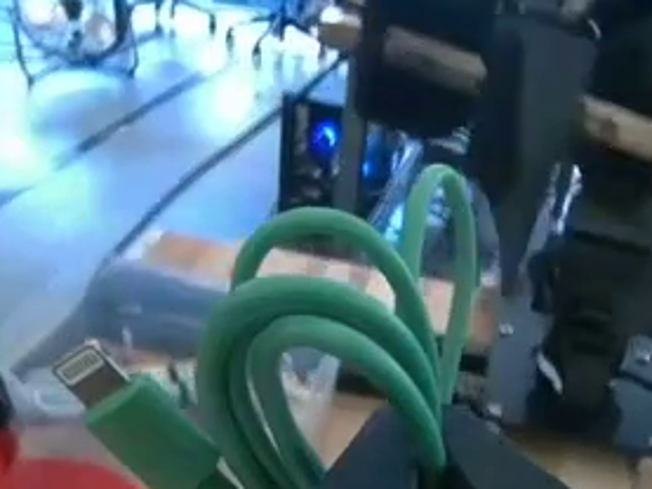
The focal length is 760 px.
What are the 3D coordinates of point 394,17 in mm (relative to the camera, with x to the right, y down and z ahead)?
(21, -69, 240)

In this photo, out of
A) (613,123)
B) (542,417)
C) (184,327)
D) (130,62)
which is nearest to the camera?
(613,123)

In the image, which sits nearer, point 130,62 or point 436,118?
point 436,118

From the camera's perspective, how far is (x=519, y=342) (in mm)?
562

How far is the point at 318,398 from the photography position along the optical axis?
49.1cm

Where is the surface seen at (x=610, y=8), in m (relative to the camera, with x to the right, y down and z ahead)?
(0.084, -0.069, 0.228)

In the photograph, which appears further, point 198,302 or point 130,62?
point 130,62

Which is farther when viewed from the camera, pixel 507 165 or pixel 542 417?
pixel 542 417

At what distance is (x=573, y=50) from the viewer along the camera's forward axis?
23.1 cm

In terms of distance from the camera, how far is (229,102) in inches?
149.36

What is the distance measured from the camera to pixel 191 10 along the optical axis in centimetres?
447.9

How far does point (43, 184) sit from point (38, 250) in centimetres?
50.0

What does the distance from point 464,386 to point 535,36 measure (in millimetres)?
350

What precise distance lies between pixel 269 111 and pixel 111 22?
1.133m

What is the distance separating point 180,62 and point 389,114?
166.23 inches

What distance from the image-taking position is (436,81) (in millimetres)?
240

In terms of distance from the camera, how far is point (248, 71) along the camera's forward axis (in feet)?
13.949

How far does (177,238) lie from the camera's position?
2.483 feet

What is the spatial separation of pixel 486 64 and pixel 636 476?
36.4 centimetres

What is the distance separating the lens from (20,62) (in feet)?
13.011

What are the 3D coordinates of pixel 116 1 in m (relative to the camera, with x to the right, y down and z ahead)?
(-1.099, -1.275, 4.184)

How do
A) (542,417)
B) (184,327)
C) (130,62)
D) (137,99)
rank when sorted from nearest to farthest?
1. (542,417)
2. (184,327)
3. (137,99)
4. (130,62)

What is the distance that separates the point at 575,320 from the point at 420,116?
11.40 inches
